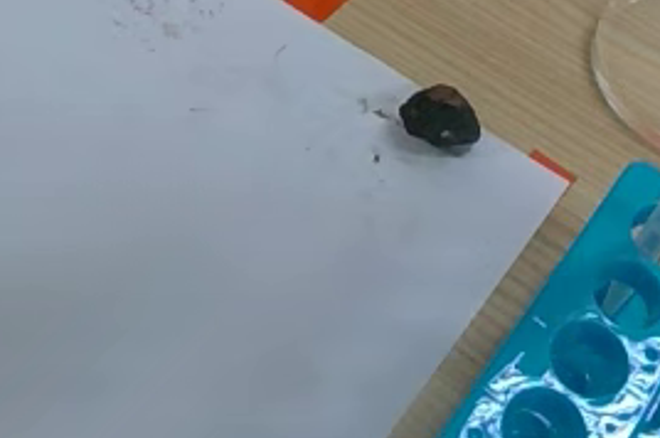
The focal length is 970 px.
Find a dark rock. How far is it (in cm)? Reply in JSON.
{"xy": [437, 116], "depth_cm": 33.8}
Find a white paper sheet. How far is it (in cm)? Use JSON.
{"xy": [198, 271], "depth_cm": 30.7}
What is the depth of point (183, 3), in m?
0.37
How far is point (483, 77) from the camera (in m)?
0.37
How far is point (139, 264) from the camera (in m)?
0.30
